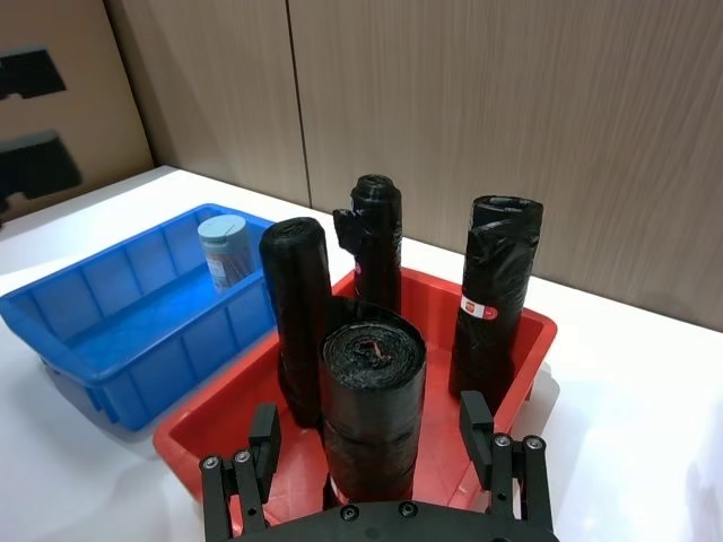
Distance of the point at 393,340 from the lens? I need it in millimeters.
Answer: Around 190 millimeters.
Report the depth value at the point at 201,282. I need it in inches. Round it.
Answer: About 20 inches.
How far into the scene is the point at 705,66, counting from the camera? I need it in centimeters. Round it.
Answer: It's roughly 33 centimeters from the lens.
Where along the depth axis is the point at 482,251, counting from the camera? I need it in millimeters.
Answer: About 288 millimeters.
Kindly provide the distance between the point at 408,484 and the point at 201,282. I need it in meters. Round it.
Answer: Roughly 0.38 meters.
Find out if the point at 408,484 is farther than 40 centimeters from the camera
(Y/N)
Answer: N
